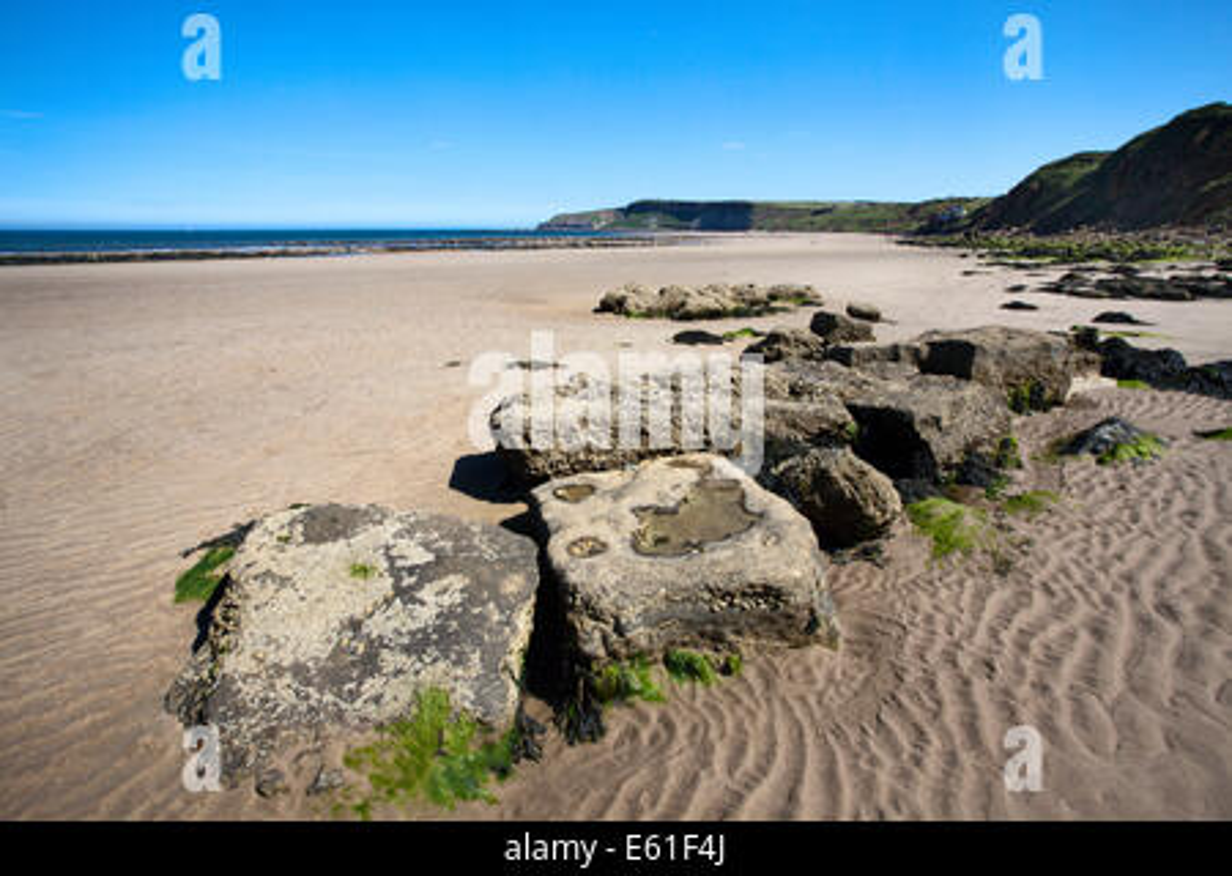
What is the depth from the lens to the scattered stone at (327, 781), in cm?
347.4
